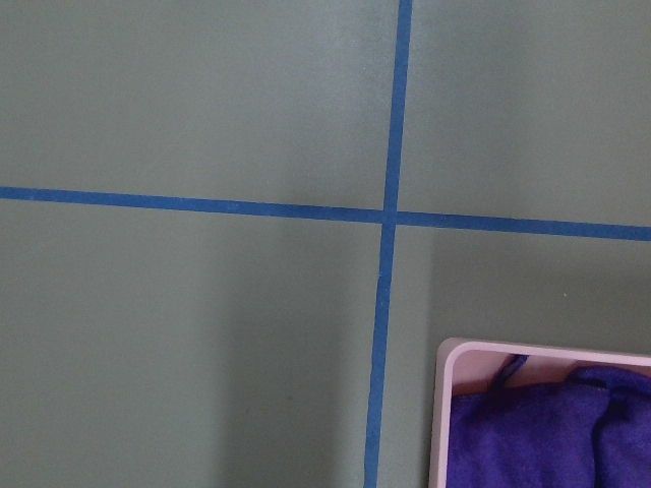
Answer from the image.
how far away is the point at (43,133) from the camera in this shot
Measure in millimetres. Digits only. -> 387
I'd like to know the distance between the point at (55,42) and the point at (607,227). Measure in millimetres. Digits only. -> 458
What's the z-distance of the point at (509,111) from the camera, in millimetres? Digits only. -> 346
How far would I have to move to get from the point at (619,239) to the point at (226,134) in a straight line, in millimetres? Digits only. -> 299
Depth ordering question: the point at (607,227) in front of the point at (55,42) relative to the camera? Write 1 for yes and 0 for no. -> 1
Distance between the point at (352,173) and the point at (43,133) please
Measure in millimetres. Digits only. -> 258
What's the range from the camera to the point at (226,134), in millimetres? Digits only. -> 368
Please report the distance between the lens and the point at (352,173). Measure in millimetres. Digits only. -> 355
